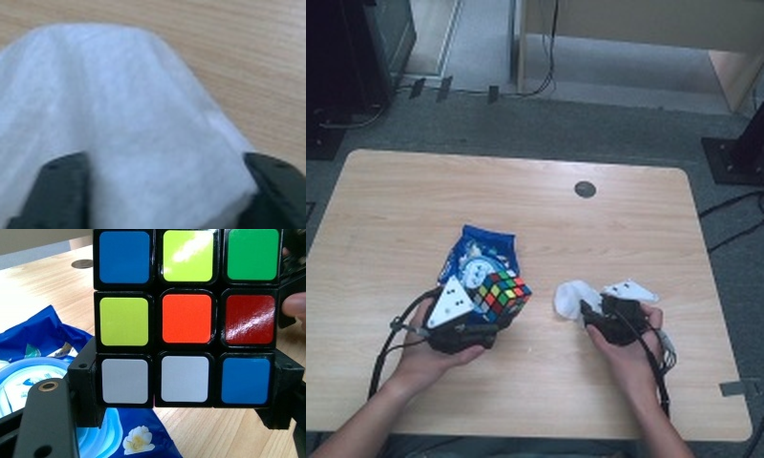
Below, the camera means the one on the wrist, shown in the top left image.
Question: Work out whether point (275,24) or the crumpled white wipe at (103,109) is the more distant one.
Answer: Point (275,24)

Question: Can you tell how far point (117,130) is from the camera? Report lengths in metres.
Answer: Around 0.099 m

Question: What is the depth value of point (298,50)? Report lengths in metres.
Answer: Around 0.148 m

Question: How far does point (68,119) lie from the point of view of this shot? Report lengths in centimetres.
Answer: Around 10.4 cm

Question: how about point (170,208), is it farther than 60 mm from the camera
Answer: Yes

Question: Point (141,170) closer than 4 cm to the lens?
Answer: No

